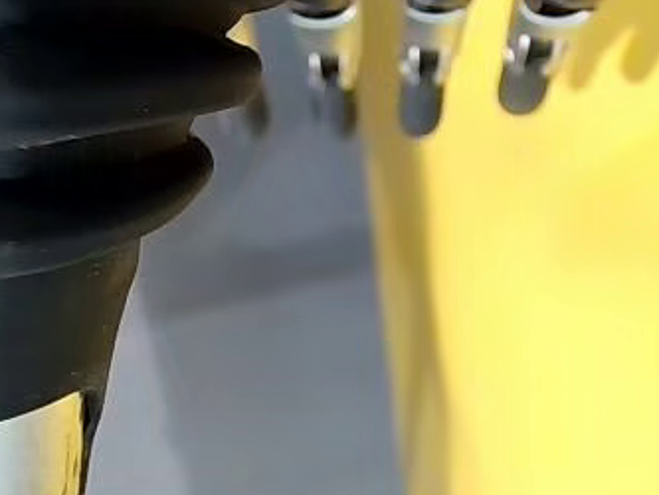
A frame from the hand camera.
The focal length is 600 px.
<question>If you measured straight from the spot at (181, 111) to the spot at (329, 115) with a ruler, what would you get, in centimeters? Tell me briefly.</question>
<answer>The spot at (181, 111) and the spot at (329, 115) sit about 11.8 centimetres from each other.</answer>
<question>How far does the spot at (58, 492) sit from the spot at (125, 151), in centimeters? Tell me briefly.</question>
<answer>The spot at (58, 492) lies at a distance from the spot at (125, 151) of about 4.4 centimetres.</answer>
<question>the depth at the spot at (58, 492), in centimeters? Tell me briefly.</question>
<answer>In camera coordinates, the spot at (58, 492) has a depth of 7.6 centimetres.</answer>
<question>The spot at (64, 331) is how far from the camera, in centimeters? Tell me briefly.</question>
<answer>The estimated depth of the spot at (64, 331) from the camera is 6.6 centimetres.</answer>
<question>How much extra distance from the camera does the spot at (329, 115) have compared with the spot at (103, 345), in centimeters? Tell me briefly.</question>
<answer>The extra depth of the spot at (329, 115) over the spot at (103, 345) is 10.0 centimetres.</answer>
